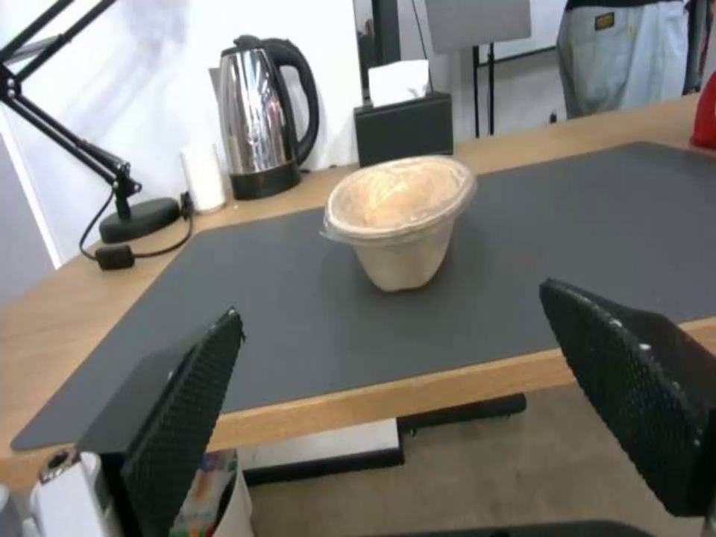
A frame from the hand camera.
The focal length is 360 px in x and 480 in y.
How far is the surface at (149, 372) from me, looking through this camera? No need to be exact. Spell it out.
Four inches
How much distance lies between the surface at (544, 504) and the surface at (416, 74), point to point? No need to be exact. Spell it out.
Forty inches
Distance of the surface at (194, 183) from the lens? No need to be exact. Spell it out.
Twenty-seven inches
Can you tell how far the surface at (416, 74) is from the camera? No need to be exact. Spell it out.
Twenty-nine inches
